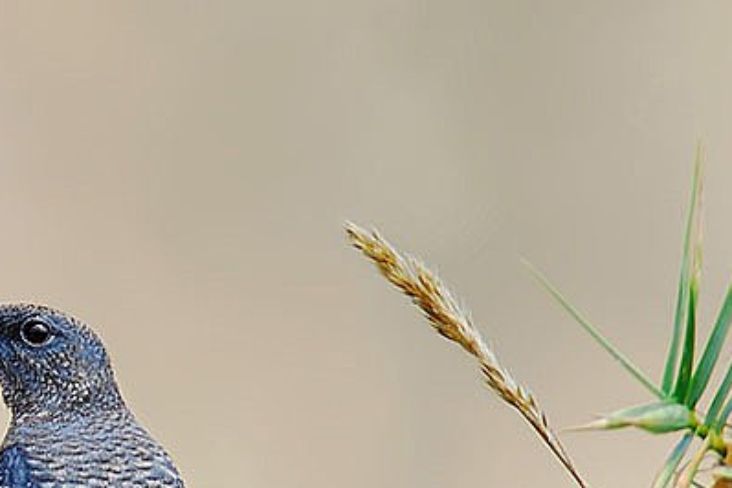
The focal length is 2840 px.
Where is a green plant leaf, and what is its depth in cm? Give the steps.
Pixel: (683, 287)
Opposite edges: (672, 391), (699, 147)
Size in the image = sqrt((699 - 672)^2 + (391 - 147)^2) = 245 px
Physical size ≈ 7.7 cm
Depth = focal length * physical size / size in the image = 2840 * 7.7 / 245 = 89.3 cm
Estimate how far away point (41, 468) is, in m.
1.060
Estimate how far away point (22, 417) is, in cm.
109.4
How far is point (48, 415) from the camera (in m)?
1.088
